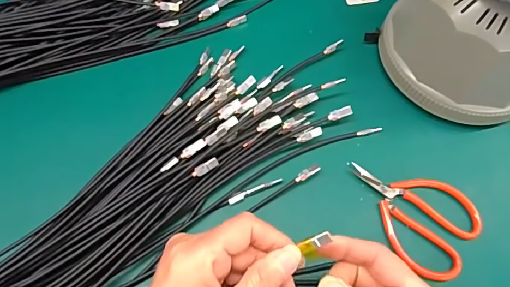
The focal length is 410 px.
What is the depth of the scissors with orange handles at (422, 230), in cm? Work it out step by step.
Opposite edges: (349, 162), (460, 273)
Actual size ≈ 13.7 cm
Size in the image = √((460 − 349)² + (273 − 162)²) = 157 px
Depth = focal length × actual size ÷ size in the image = 410 × 13.7 ÷ 157 = 35.8 cm
